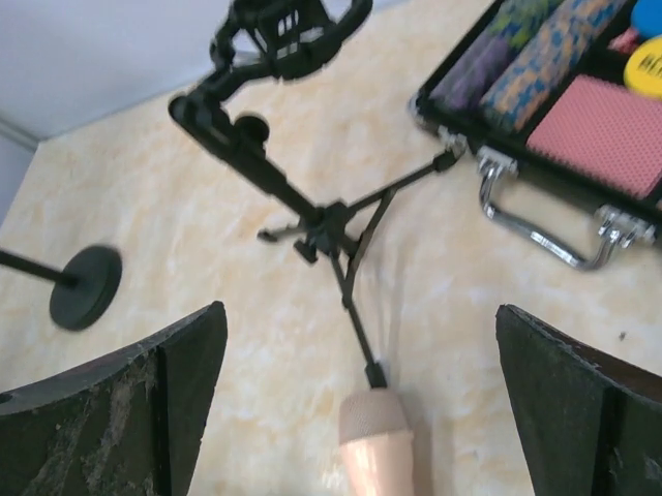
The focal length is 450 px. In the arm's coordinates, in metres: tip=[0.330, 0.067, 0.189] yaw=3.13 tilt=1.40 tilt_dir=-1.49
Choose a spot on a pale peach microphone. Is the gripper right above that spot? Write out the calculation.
Pale peach microphone: pixel (373, 423)
Going straight down, the gripper lands at: (490, 401)
Offset right in the image ≈ -0.063 m
Offset up in the image ≈ -0.014 m
Image right, in the arm's axes = (cos(yaw), sin(yaw)) = (cos(3.13), sin(3.13)) = (-1.000, 0.012)
Image up, in the arm's axes = (-sin(yaw), cos(yaw)) = (-0.012, -1.000)
Move = offset right * image right + offset up * image up = -0.063 * (-1.000, 0.012) + (-0.014) * (-0.012, -1.000) = (0.063, 0.013) m
Target = tip + move = (0.330, 0.067) + (0.063, 0.013) = (0.393, 0.080) m
Length of the move = sqrt(0.063^2 + 0.013^2) = 0.064 m
Lined up (within 0.02 m)? 0.064 >= 0.02, so no
